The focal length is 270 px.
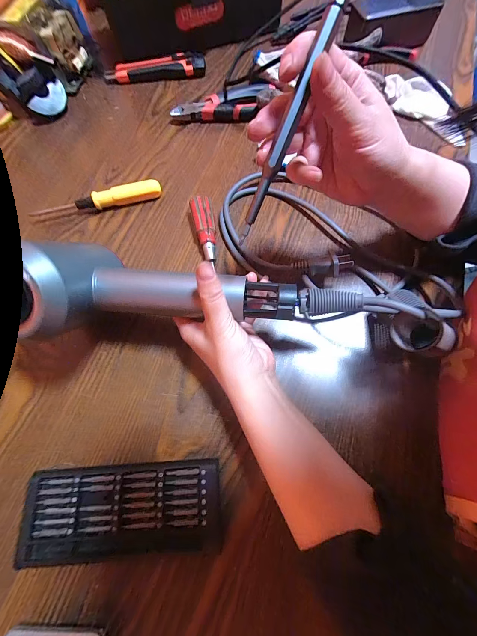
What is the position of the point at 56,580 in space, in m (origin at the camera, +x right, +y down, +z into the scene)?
(-0.143, 0.207, 0.212)

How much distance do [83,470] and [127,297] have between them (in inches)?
5.92

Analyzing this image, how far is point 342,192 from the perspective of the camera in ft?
0.705

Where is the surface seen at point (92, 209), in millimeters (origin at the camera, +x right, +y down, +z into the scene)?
(-183, -136, 336)

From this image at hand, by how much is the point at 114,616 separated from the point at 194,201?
0.375m

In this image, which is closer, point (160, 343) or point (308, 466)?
point (308, 466)

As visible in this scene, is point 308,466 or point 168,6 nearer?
point 308,466

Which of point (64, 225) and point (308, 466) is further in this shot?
point (64, 225)

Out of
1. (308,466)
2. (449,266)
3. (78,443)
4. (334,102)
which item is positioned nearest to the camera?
(334,102)

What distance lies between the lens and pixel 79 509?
21.4 centimetres

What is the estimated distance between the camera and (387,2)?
0.393m

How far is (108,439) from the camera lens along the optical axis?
24.6cm

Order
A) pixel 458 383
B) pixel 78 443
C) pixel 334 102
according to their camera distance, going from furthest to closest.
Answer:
pixel 78 443 → pixel 458 383 → pixel 334 102

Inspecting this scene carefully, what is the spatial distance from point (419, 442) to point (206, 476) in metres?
0.192

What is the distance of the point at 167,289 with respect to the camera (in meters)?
0.223

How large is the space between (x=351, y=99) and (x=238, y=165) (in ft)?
0.759

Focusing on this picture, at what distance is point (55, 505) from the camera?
21.5 cm

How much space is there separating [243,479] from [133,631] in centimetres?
12.8

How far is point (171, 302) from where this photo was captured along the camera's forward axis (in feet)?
0.725

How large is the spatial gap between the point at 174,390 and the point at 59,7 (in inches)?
22.98

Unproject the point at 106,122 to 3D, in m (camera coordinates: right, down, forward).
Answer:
(-0.200, -0.297, 0.406)

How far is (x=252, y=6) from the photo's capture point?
421 mm

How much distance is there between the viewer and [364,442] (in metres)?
0.242
